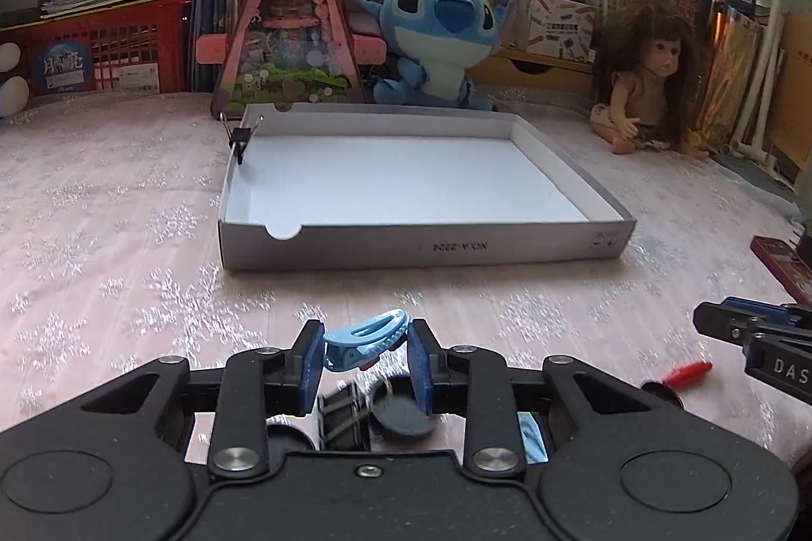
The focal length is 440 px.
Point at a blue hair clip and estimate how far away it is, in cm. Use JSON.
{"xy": [353, 346], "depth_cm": 14.1}
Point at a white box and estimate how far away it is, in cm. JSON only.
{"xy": [333, 186], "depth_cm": 36.5}
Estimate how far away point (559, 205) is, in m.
0.38
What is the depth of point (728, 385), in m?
0.20
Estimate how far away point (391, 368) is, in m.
0.21
